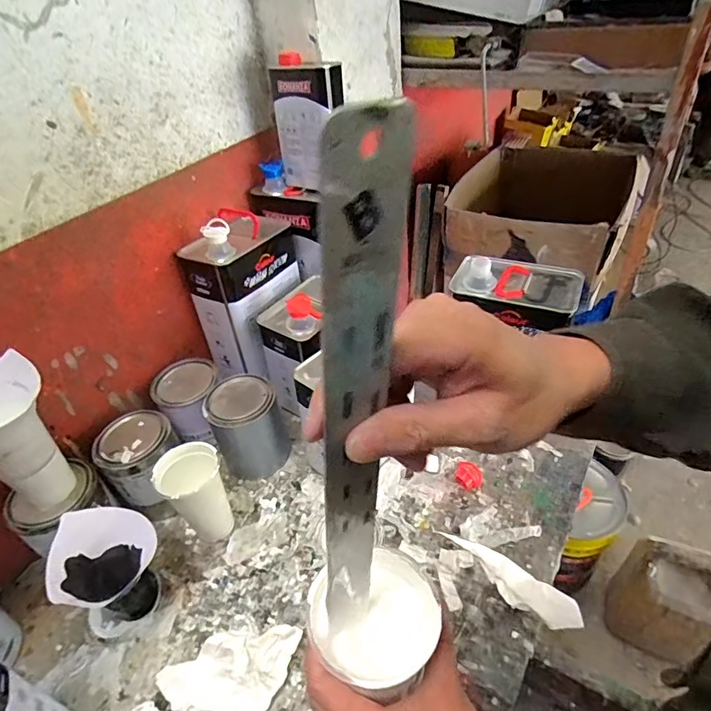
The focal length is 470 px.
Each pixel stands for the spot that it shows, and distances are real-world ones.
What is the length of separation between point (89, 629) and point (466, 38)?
1125 millimetres

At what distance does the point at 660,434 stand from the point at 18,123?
67.2 cm

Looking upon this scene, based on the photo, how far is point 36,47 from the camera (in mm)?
507

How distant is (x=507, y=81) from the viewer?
0.886 meters

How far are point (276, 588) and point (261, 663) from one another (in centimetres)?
9.9

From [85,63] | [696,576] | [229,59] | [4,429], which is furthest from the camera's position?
[696,576]

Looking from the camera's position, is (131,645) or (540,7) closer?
(131,645)

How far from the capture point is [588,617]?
1.283 meters

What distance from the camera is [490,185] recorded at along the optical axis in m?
1.349

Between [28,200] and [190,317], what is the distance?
29.0 cm

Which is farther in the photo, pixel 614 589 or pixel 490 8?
pixel 614 589

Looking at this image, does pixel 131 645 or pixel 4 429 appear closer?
pixel 4 429

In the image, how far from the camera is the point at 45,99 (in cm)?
53.1

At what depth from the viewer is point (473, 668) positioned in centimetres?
52.1

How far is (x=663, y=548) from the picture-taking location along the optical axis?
106.6 centimetres

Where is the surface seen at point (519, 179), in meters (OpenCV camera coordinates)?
(0.454, -0.488, 1.300)

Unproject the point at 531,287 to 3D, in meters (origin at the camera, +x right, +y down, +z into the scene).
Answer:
(0.239, -0.093, 0.636)

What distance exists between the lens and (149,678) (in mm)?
541

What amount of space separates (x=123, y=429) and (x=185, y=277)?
24.9 centimetres

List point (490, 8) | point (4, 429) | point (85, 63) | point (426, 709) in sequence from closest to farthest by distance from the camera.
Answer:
point (426, 709) → point (4, 429) → point (85, 63) → point (490, 8)

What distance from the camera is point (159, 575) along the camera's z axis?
631 millimetres

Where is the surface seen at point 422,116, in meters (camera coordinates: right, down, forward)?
(0.183, -0.656, 1.289)

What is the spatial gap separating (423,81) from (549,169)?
1.621 ft
